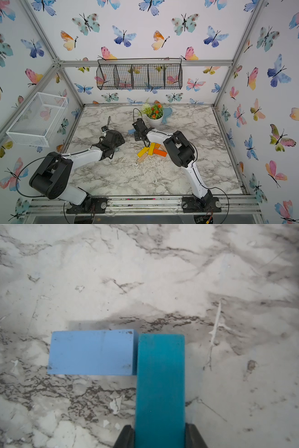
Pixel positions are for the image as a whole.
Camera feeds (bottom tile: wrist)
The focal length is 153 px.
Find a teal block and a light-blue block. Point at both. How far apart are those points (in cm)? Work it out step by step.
Teal block: at (160, 378), depth ≈ 8.3 cm
Light-blue block: at (92, 352), depth ≈ 10.1 cm
Difference across the image ≈ 4.7 cm
Depth difference = 10.1 − 8.3 = 1.8 cm
Total distance = √(difference across the image² + depth difference²) = √(4.7² + 1.8²) = 5.0 cm
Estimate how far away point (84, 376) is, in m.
0.115
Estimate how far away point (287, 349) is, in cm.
10.0
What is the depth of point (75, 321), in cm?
12.3
